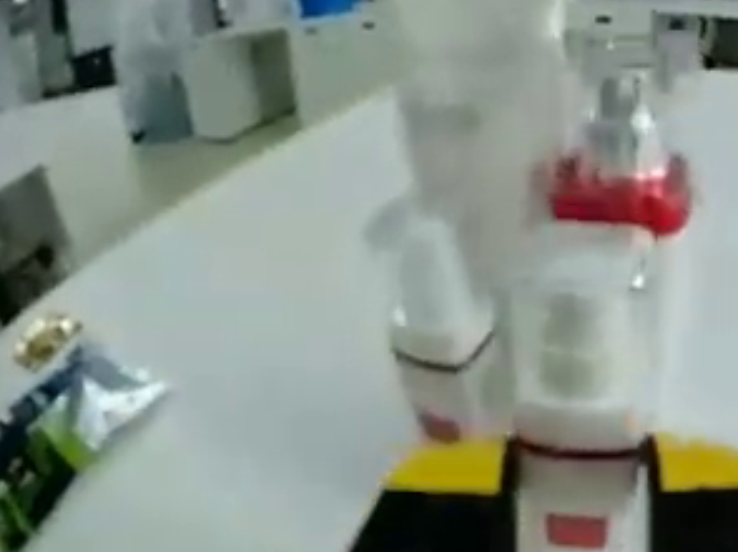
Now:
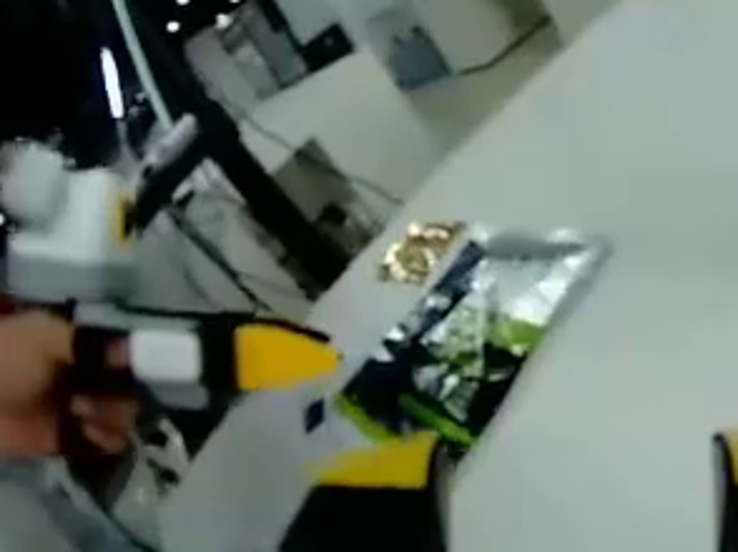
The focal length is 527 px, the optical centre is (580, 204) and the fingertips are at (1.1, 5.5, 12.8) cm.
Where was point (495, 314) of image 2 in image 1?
[71, 426]
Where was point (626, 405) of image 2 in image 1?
[133, 543]
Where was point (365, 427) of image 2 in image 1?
out of view
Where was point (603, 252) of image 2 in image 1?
[162, 396]
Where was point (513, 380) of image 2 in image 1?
[66, 492]
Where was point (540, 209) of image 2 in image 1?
[136, 336]
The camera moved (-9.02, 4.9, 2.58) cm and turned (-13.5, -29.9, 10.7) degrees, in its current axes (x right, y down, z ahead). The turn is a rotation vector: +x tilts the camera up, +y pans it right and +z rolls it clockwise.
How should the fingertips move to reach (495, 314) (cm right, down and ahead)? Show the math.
Same point in image 1: (71, 426)
Lens distortion: too large to triangulate
Estimated depth ≈ 28.4 cm
Right of the camera ≈ -4.7 cm
Down from the camera ≈ 6.1 cm
From the fingertips = (right, down, depth) − fingertips = (-4.7, 6.1, 28.4) − (1.1, 5.5, 12.8) = (-5.8, 0.6, 15.6) cm
Between the fingers? no
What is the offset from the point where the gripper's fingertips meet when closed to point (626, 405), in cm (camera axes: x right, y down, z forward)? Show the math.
Same point in image 1: (133, 543)
Lens distortion: too large to triangulate
Estimated depth ≈ 20.6 cm
Right of the camera ≈ 1.9 cm
Down from the camera ≈ 8.3 cm
From the fingertips = (right, down, depth) − fingertips = (1.9, 8.3, 20.6) − (1.1, 5.5, 12.8) = (0.8, 2.8, 7.8) cm
Between the fingers? no
